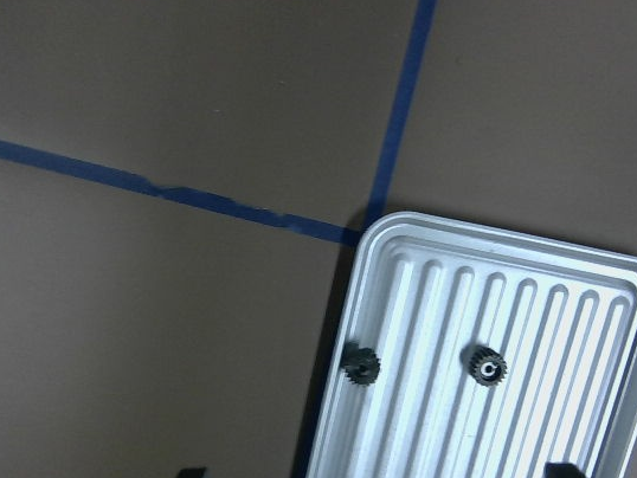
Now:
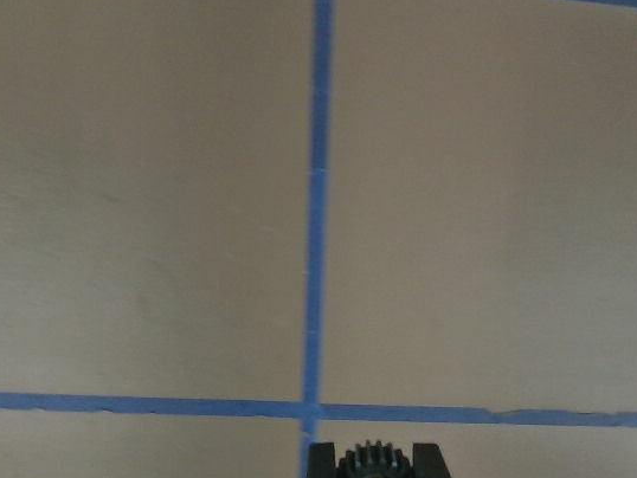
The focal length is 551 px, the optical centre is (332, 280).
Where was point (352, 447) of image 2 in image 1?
[1, 188]
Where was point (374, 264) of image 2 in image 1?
out of view
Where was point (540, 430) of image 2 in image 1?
[201, 214]
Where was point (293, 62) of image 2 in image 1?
out of view
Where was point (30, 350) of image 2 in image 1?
out of view
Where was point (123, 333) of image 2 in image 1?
out of view
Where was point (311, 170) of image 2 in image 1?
out of view
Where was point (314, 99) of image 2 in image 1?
out of view
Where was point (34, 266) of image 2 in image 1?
out of view
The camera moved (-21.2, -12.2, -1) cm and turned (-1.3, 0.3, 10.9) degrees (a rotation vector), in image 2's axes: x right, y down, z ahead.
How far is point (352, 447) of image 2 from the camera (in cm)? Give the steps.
Match in image 1: (1, 188)
Lens distortion: small
Without the rotation = (1, 188) rotated by (1.3, -0.3, -10.9) degrees = (-17, 240)
Parallax in x = -17 − 352 = -369 px
Pixels from centre = -17 − 332 = -349 px
Depth = (focal length × move right − pixels from centre × move ahead) / parallax = (551 × (-21.2) − (-349) × (-1)) / (-369) = (-11681.2 − 349) / (-369) = -12030.2 / (-369) = 32.6 cm
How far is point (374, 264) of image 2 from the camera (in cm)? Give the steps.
Match in image 1: out of view, so can't triangulate
Depth ≈ 30.6 cm
